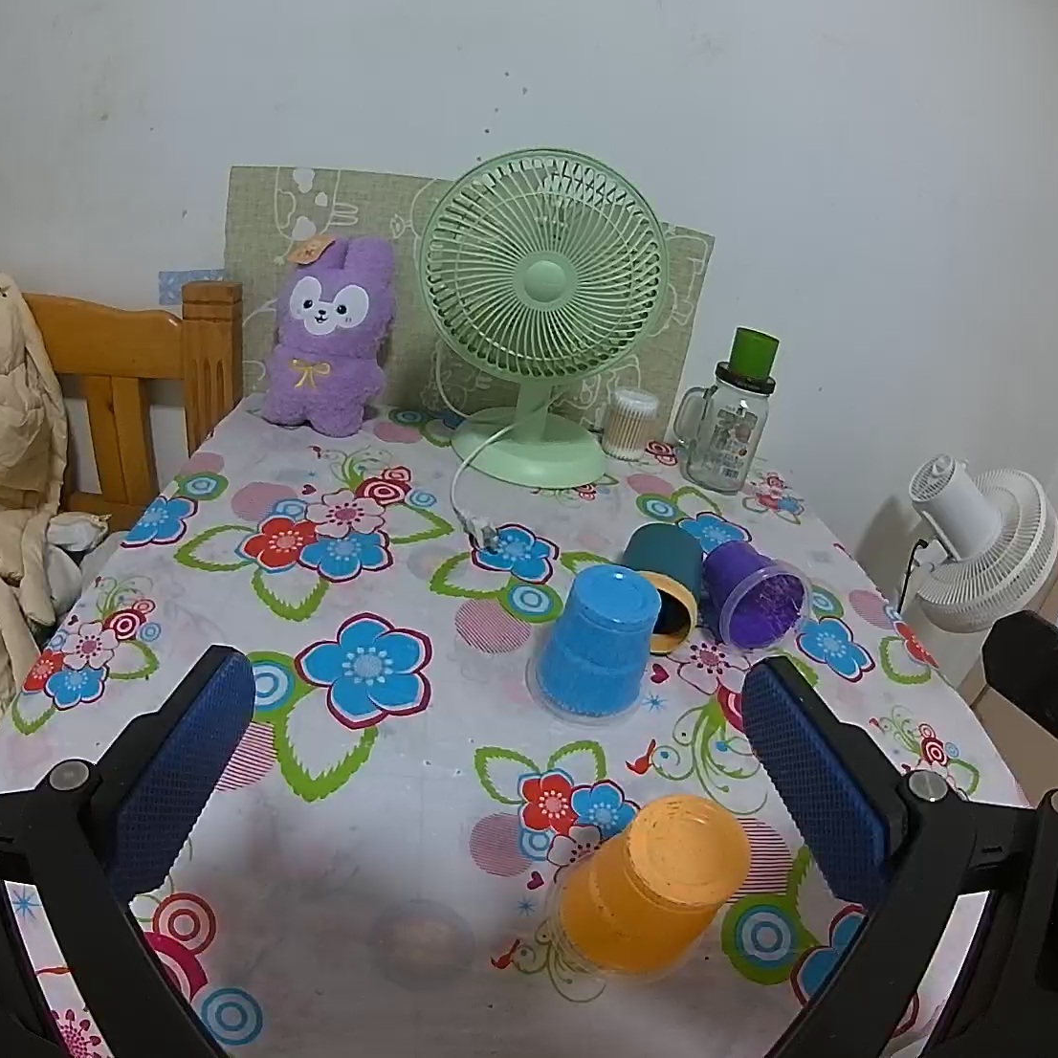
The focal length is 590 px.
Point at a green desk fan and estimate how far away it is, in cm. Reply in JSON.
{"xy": [542, 270], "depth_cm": 46.1}
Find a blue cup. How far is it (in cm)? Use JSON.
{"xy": [590, 667], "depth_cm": 31.8}
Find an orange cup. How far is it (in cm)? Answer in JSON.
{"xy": [654, 887], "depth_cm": 16.8}
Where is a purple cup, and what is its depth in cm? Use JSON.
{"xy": [755, 593], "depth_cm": 42.3}
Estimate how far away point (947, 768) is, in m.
0.30
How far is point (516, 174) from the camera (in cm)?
44.3
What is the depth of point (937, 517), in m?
0.69
